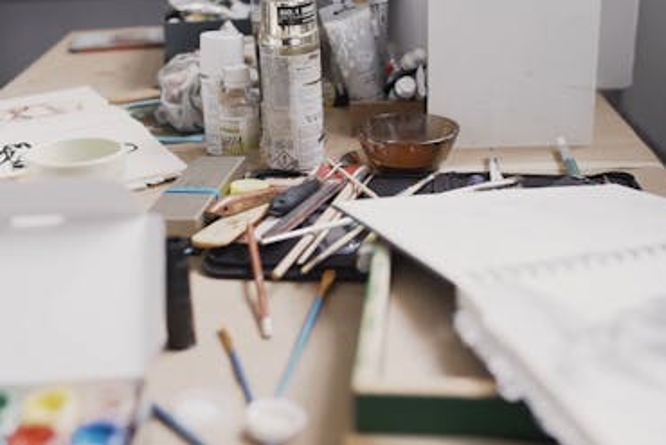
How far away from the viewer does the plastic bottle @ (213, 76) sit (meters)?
~1.446m
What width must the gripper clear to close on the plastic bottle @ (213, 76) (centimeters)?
~4.3cm
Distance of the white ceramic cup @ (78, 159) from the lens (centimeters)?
~126.9cm
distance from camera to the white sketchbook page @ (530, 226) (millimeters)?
~1138mm
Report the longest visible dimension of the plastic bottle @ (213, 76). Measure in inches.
~5.1in
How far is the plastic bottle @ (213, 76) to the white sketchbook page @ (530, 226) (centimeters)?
~44.8cm
